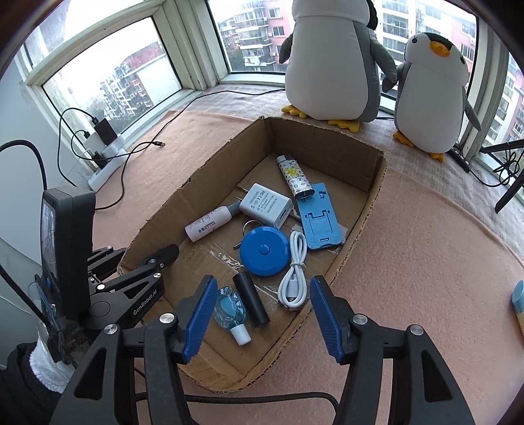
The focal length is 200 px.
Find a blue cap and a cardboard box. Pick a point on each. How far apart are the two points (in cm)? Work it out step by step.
Blue cap: at (264, 248), depth ≈ 19.5 cm
Cardboard box: at (352, 168), depth ≈ 21.5 cm
Difference across the image ≈ 13.7 cm
Depth difference = 21.5 - 19.5 = 2.0 cm
Distance = √(difference across the image² + depth difference²) = √(13.7² + 2.0²) = 13.8 cm
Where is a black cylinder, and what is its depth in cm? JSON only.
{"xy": [246, 289], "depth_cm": 17.4}
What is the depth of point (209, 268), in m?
0.212
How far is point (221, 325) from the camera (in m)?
0.166
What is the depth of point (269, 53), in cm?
38.8
